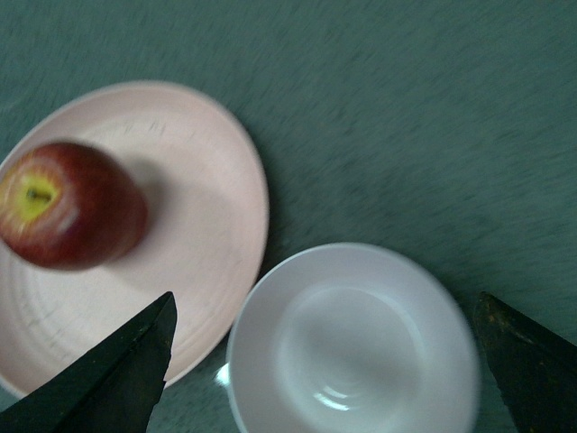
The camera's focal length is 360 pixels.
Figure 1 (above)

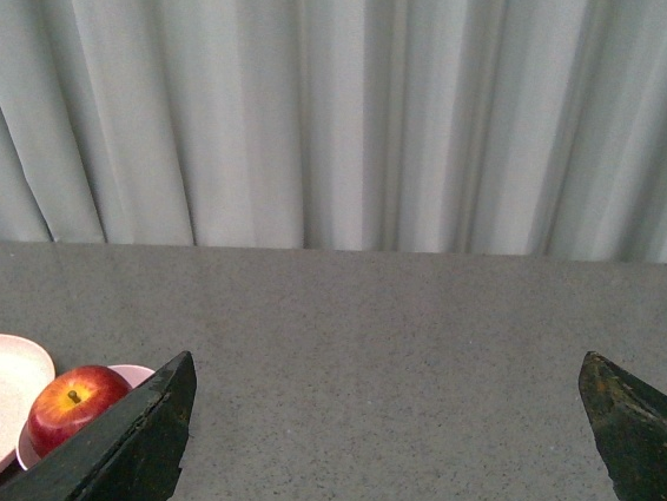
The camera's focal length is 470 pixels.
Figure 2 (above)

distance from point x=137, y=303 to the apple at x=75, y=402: 0.271 m
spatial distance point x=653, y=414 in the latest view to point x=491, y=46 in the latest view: 0.627 m
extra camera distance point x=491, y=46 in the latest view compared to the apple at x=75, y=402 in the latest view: 0.256 m
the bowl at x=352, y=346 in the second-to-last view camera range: 0.220 m
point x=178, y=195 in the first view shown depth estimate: 0.270 m
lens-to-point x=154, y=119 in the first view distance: 0.285 m
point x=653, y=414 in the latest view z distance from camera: 0.077 m
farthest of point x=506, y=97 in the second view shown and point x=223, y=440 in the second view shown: point x=506, y=97 in the second view shown
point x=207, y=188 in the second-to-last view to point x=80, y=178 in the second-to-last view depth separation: 0.068 m
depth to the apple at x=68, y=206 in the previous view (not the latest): 0.195 m
